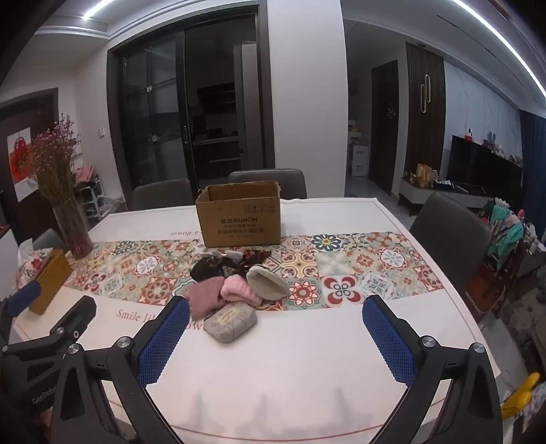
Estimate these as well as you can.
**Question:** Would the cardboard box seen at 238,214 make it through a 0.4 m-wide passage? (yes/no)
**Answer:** yes

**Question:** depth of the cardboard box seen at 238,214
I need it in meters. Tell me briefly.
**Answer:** About 0.555 m from the camera.

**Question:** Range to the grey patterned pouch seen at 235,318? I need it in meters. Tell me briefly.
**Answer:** That's 0.369 m.

